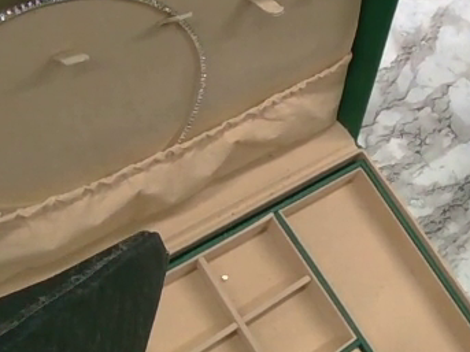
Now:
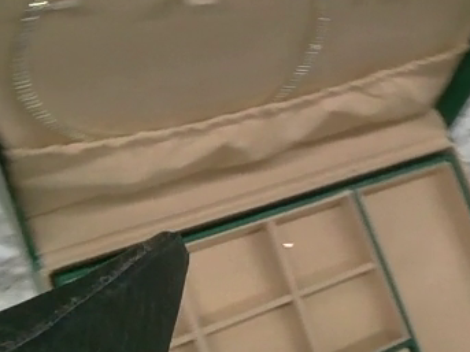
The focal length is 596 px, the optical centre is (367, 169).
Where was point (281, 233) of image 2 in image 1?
[214, 268]
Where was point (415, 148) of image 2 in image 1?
[327, 161]
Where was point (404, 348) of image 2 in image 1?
[355, 349]
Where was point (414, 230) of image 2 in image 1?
[343, 238]
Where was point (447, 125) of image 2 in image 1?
[353, 134]
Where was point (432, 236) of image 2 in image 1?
[361, 239]
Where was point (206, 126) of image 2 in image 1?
[114, 179]
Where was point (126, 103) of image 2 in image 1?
[29, 172]
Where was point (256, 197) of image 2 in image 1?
[182, 238]
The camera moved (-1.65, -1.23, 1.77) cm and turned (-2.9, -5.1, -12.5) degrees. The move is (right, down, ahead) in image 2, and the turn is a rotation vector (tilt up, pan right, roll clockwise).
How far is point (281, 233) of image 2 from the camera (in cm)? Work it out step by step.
Match in image 1: (214, 268)
Lens distortion: small
With the camera's turn undone = (214, 268) rotated by (2.9, 5.1, 12.5) degrees = (256, 207)
Disparity in y = 207 − 233 = -26 px
Pixels from centre = 207 − 169 = 38 px
Depth = (focal length × move down − pixels from centre × move ahead) ÷ disparity = (596 × (-1.23) − 38 × 1.77) ÷ (-26) = (-733.08 − 67.26) ÷ (-26) = -800.34 ÷ (-26) = 30.8 cm
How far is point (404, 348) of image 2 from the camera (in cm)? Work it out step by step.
Match in image 1: (355, 349)
Lens distortion: small
With the camera's turn undone = (355, 349) rotated by (2.9, 5.1, 12.5) degrees = (373, 316)
Disparity in y = 316 − 348 = -32 px
Pixels from centre = 316 − 169 = 147 px
Depth = (focal length × move down − pixels from centre × move ahead) ÷ disparity = (596 × (-1.23) − 147 × 1.77) ÷ (-32) = (-733.08 − 260.19) ÷ (-32) = -993.27 ÷ (-32) = 31.0 cm
